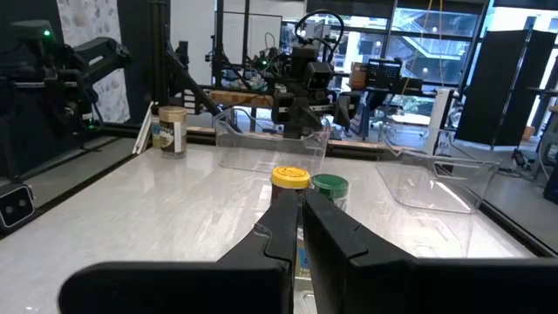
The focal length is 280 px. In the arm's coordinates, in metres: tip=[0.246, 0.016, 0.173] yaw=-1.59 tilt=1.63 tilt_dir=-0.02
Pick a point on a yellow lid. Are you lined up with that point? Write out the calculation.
Yellow lid: pixel (289, 177)
Going straight down, the gripper lands: below the picture
Offset right in the picture: about 0.011 m
Offset up in the picture: about 0.212 m
Picture right, in the arm's axes = (cos(yaw), sin(yaw)) = (cos(-1.59), sin(-1.59)) = (-0.019, -1.000)
Picture up, in the arm's axes = (-sin(yaw), cos(yaw)) = (1.000, -0.019)
Move = offset right * picture right + offset up * picture up = 0.011 * (-0.019, -1.000) + 0.212 * (1.000, -0.019) = (0.212, -0.015) m
New position = tip + move = (0.246, 0.016) + (0.212, -0.015) = (0.458, 0.001) m
Distance to move = sqrt(0.212^2 + (-0.015)^2) = 0.213 m
Lined up (within 0.02 m)? 0.213 >= 0.02, so no
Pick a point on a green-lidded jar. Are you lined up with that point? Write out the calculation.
Green-lidded jar: pixel (330, 184)
Going straight down, the gripper lands: below the picture
Offset right in the picture: about 0.057 m
Offset up in the picture: about 0.203 m
Picture right, in the arm's axes = (cos(yaw), sin(yaw)) = (cos(-1.59), sin(-1.59)) = (-0.019, -1.000)
Picture up, in the arm's axes = (-sin(yaw), cos(yaw)) = (1.000, -0.019)
Move = offset right * picture right + offset up * picture up = 0.057 * (-0.019, -1.000) + 0.203 * (1.000, -0.019) = (0.202, -0.061) m
New position = tip + move = (0.246, 0.016) + (0.202, -0.061) = (0.448, -0.045) m
Distance to move = sqrt(0.202^2 + (-0.061)^2) = 0.211 m
Lined up (within 0.02 m)? 0.211 >= 0.02, so no
